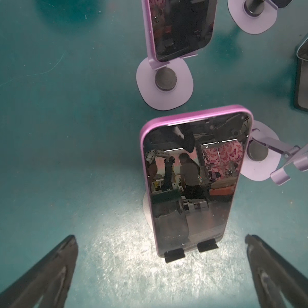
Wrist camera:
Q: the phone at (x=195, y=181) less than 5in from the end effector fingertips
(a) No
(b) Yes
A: b
